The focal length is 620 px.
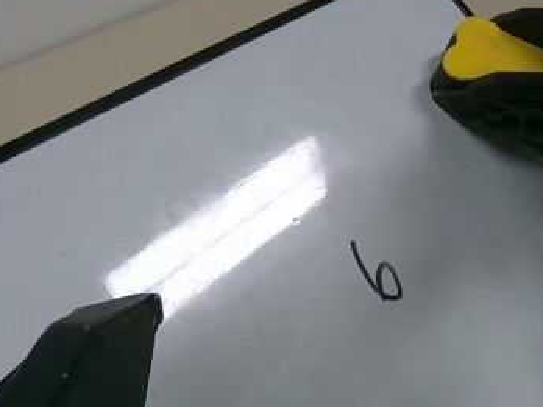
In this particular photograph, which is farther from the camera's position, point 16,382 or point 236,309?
point 236,309

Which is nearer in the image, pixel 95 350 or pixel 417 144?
pixel 95 350

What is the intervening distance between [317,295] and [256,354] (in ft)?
0.098

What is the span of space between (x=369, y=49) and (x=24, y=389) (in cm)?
21.6

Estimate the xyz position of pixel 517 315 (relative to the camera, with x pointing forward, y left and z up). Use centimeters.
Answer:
(22.8, -9.5, -4.3)

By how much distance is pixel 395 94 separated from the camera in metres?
0.251

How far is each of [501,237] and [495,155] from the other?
37mm

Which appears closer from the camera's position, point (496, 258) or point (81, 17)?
point (496, 258)

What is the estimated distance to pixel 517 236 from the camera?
244 millimetres

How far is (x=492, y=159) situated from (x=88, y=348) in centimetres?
21.6

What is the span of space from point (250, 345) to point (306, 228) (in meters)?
0.046

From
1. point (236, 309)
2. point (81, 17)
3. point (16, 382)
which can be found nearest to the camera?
point (16, 382)

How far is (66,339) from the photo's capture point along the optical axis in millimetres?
75

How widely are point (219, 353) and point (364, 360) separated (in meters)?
0.050

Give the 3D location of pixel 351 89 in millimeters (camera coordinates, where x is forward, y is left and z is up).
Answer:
(243, -32, 44)

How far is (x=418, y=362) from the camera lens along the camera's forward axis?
0.679ft

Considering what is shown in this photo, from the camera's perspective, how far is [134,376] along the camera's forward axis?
0.294ft

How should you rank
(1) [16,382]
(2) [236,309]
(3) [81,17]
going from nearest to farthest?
(1) [16,382] < (2) [236,309] < (3) [81,17]

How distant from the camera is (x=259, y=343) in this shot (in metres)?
0.189

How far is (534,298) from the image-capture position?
0.769 ft

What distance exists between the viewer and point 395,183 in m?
0.235

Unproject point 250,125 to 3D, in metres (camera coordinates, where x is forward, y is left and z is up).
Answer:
(0.217, 0.007, 0.027)

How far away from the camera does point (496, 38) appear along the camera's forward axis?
0.789ft
